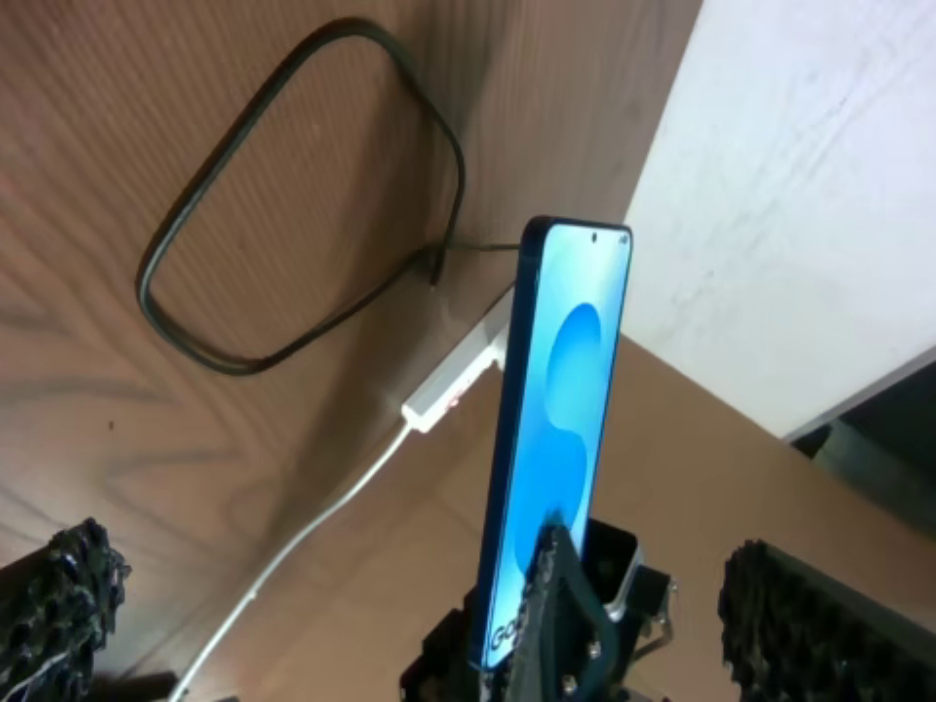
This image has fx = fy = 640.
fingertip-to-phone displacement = Right by 5.0 cm, up by 1.1 cm and forward by 12.7 cm.
